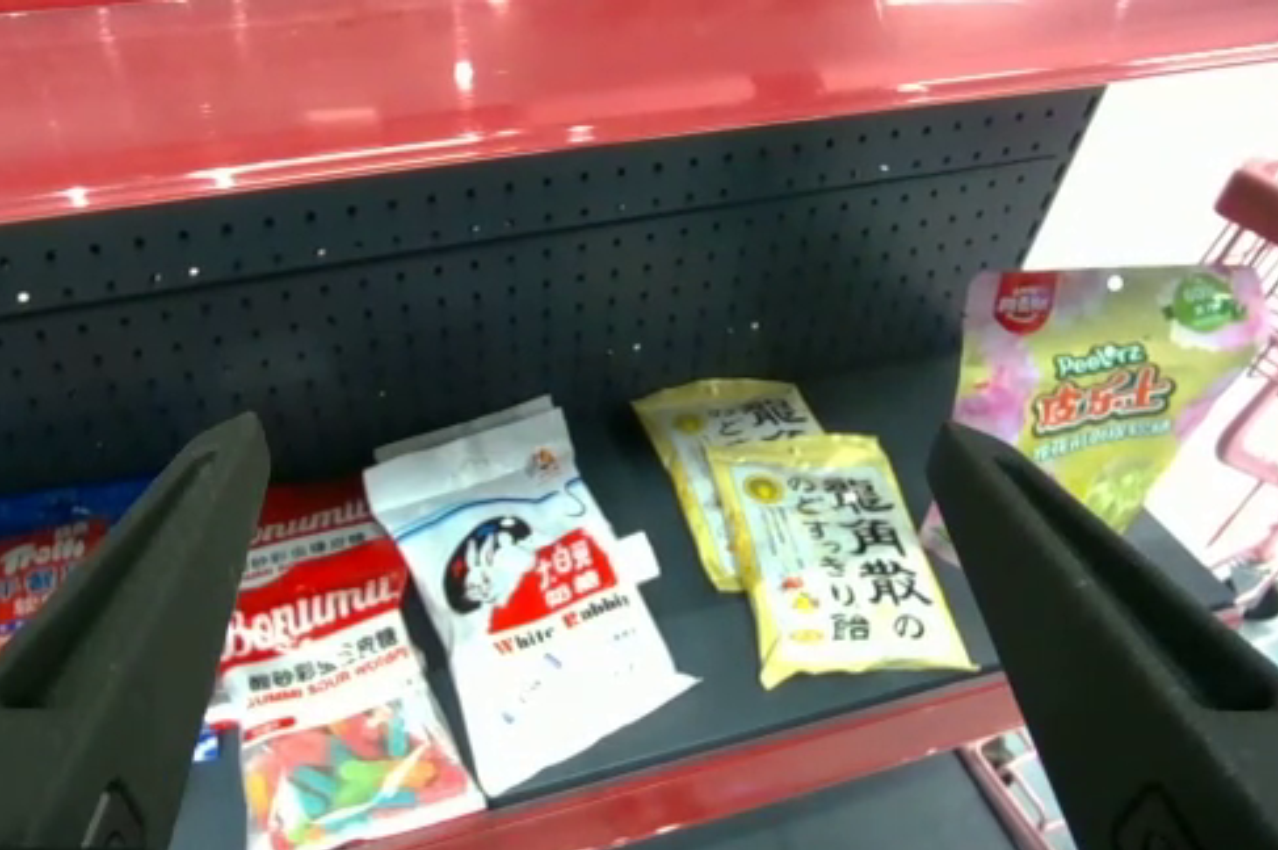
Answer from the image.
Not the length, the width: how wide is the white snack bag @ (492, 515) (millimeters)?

121 mm

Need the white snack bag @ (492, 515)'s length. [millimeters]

210 mm

